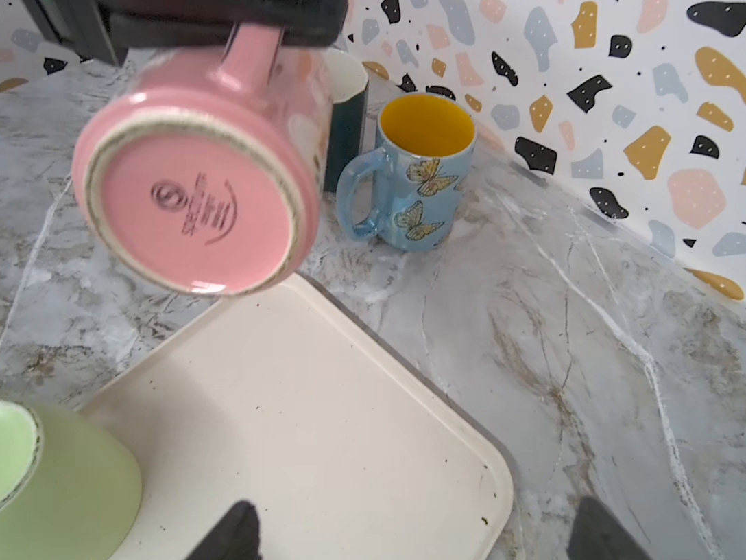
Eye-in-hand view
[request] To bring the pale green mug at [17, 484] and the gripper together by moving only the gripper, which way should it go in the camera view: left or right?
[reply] left
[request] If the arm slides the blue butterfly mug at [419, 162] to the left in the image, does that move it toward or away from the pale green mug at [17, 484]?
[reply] toward
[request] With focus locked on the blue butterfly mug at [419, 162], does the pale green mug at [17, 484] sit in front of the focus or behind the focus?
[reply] in front of the focus
